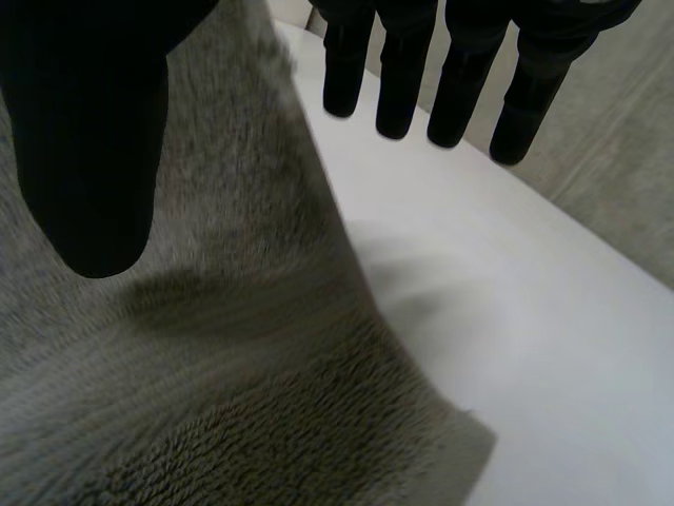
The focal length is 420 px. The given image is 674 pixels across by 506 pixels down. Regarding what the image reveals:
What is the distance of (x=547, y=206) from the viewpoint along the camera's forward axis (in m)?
0.49

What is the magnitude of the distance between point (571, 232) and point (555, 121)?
149 mm

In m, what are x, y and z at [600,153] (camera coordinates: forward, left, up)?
(0.473, -0.308, 0.110)

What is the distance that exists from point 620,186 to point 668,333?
19.7 centimetres

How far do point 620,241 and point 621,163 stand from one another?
0.09 m

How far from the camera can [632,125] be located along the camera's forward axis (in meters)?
0.45

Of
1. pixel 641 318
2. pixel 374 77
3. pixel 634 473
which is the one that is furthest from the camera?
pixel 374 77

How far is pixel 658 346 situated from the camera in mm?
307

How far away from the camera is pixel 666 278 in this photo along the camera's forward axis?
1.449ft

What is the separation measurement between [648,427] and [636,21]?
1.378 ft

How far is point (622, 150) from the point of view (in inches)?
17.95

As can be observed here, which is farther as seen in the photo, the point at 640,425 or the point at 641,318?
the point at 641,318

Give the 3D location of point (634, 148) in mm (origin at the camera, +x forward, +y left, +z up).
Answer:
(448, -329, 111)

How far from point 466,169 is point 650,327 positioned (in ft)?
0.76

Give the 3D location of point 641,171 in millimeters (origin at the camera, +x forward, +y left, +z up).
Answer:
(445, -334, 85)

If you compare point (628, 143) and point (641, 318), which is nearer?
point (641, 318)

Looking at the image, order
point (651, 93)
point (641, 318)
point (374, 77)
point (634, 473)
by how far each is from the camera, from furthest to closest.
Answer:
point (374, 77) > point (651, 93) > point (641, 318) > point (634, 473)

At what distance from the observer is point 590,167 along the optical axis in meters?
0.48

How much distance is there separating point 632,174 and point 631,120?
0.06m

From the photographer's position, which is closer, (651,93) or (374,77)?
(651,93)

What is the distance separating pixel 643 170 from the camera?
0.44 m

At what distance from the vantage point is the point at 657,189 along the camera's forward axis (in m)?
0.44

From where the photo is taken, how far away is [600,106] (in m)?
0.47
